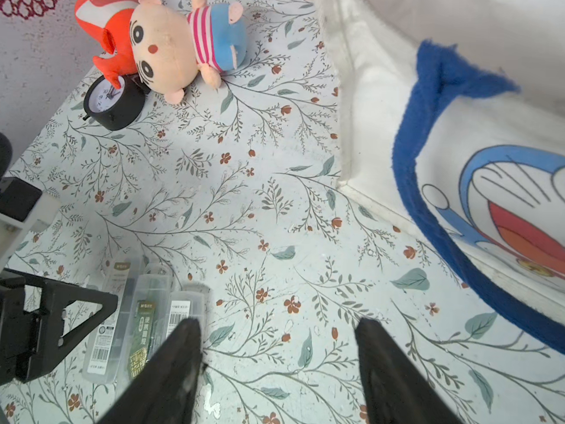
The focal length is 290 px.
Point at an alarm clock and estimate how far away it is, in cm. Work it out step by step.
Pixel: (113, 105)
Endpoints: (100, 124), (130, 75)
Size in the image = sqrt((130 - 100)**2 + (124 - 75)**2) = 57 px
True size ~ 8.9 cm
Distance from the camera = focal length * true size / size in the image = 290 * 8.9 / 57 = 45.3 cm
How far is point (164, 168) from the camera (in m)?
0.43
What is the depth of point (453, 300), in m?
0.27
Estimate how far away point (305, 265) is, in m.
0.32
